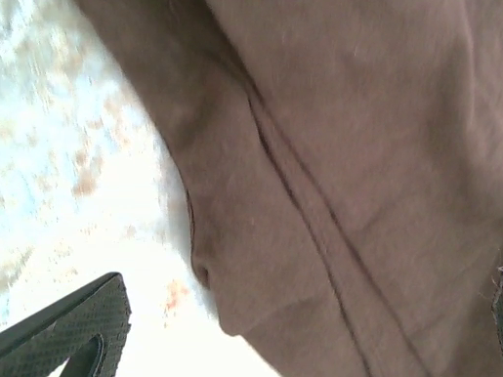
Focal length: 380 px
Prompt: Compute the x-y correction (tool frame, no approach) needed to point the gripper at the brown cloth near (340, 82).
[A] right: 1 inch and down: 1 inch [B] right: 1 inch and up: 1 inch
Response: B

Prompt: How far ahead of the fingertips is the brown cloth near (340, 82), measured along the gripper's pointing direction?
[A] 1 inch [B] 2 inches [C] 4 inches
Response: C

